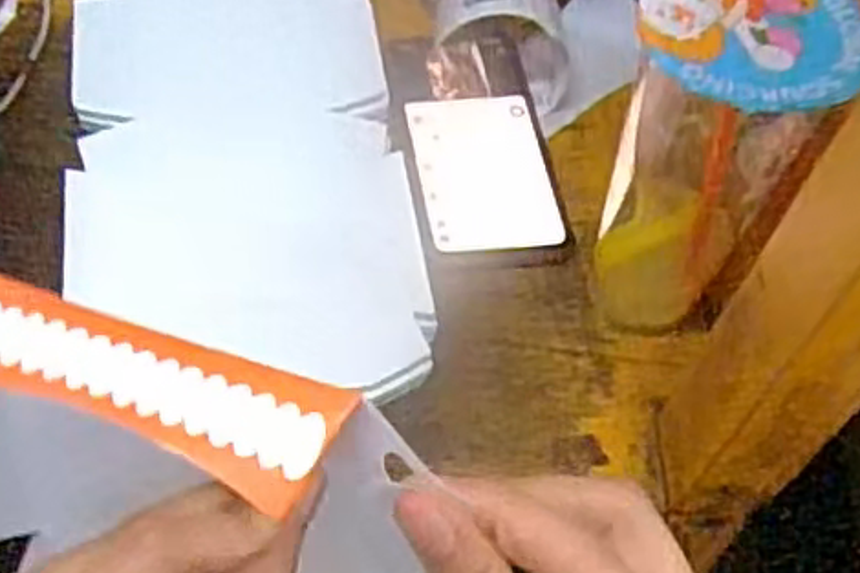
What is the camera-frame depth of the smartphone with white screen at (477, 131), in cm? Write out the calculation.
Opposite edges: (445, 43), (501, 255)
Actual size across the view ≈ 12.4 cm
Apparent size = √((501 − 445)² + (255 − 43)²) = 219 px
Focal length ≈ 1120 px
Depth = focal length × actual size / apparent size = 1120 × 12.4 / 219 = 63.4 cm
